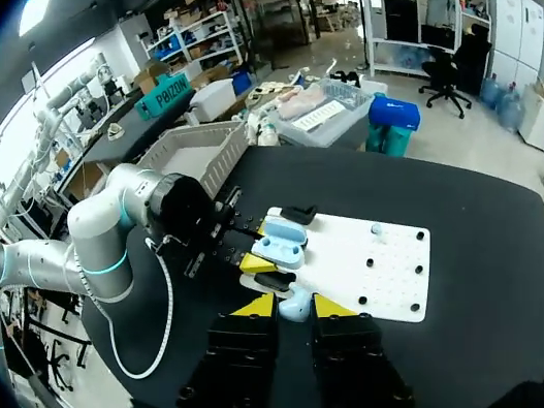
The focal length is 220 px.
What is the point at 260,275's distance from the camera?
0.313 meters

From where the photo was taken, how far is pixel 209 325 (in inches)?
12.62

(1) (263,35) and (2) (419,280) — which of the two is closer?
(2) (419,280)

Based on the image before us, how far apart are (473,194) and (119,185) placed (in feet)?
2.228

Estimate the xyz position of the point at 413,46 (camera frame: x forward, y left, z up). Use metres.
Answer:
(1.813, -1.734, 2.086)

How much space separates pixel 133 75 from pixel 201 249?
4996 millimetres

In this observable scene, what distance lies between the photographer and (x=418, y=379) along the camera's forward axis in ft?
0.568

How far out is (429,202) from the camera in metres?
0.331

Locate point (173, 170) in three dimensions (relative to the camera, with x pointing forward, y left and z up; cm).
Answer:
(65.1, 31.9, 10.8)

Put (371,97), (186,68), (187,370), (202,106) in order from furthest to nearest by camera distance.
(186,68)
(202,106)
(371,97)
(187,370)

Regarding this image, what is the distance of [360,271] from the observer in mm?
297

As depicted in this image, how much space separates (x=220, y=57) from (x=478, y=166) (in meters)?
3.909

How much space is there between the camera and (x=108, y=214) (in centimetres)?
27.6

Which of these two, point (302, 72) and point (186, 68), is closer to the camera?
point (302, 72)

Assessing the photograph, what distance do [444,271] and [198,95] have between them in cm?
196.1

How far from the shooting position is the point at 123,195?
306 millimetres

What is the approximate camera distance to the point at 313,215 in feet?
1.149

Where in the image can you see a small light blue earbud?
[293,311]
